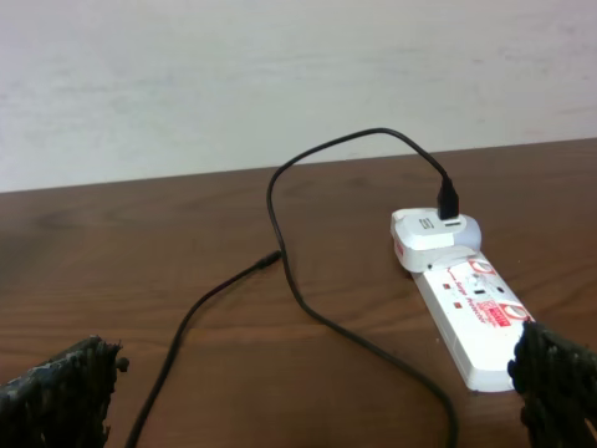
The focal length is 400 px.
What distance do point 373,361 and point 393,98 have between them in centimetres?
40.8

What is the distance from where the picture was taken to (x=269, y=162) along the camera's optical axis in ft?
2.037

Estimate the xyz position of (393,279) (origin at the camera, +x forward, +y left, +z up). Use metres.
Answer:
(0.377, -0.089, -0.052)

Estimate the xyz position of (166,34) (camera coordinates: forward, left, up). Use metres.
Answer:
(0.523, 0.172, 0.247)

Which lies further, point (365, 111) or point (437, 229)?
point (365, 111)

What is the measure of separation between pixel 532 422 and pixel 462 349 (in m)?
0.201

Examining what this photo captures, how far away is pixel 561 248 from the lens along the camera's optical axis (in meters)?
0.393

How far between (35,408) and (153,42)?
1.807 ft

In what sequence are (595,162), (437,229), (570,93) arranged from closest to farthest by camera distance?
(437,229), (595,162), (570,93)

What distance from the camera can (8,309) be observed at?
38.8 centimetres

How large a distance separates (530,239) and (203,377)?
342 mm

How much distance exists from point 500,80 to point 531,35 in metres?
0.066

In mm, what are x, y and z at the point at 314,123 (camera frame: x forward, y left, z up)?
(595, -23, 148)

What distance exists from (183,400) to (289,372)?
3.04 inches

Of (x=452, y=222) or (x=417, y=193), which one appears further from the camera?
(x=417, y=193)

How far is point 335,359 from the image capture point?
0.305 m

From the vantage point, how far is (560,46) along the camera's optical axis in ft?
1.826

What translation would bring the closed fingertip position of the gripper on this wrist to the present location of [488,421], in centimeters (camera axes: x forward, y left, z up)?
(15.8, -12.0, -9.1)

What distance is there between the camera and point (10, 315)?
379mm

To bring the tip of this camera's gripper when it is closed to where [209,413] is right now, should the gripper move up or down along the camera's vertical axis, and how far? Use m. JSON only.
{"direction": "down", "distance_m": 0.095}

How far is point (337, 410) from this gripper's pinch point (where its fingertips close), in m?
0.198

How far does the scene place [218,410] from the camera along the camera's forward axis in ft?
0.910

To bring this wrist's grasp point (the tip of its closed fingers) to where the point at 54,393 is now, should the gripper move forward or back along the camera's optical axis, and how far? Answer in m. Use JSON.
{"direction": "back", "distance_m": 0.021}

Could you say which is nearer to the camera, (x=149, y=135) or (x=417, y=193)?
(x=417, y=193)

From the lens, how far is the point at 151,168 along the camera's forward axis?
2.020ft

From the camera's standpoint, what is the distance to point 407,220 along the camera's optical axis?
36.5cm

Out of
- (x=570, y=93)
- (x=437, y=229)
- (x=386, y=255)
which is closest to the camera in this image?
(x=437, y=229)
